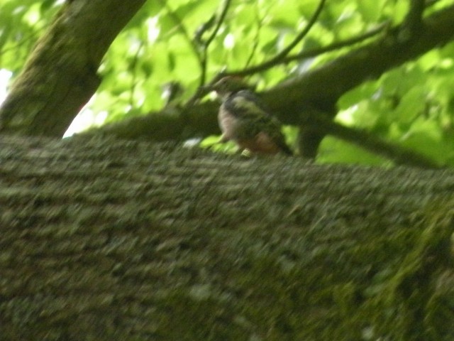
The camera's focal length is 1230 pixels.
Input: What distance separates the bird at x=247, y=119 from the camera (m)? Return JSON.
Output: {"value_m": 1.912}
